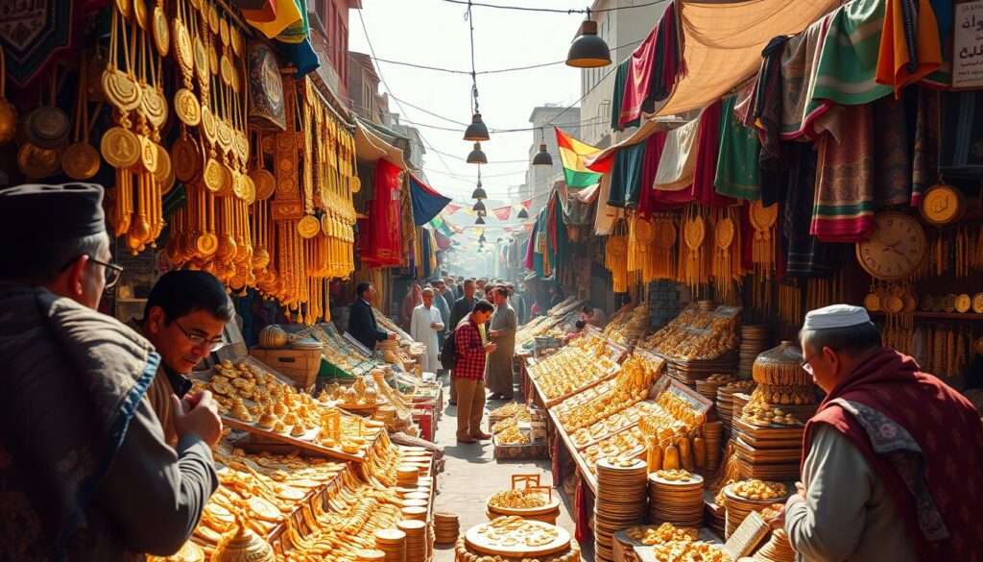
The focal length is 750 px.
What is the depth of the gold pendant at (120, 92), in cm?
203.5
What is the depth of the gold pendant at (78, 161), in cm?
202.3
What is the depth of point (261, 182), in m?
3.46
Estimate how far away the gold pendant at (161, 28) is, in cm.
223.8
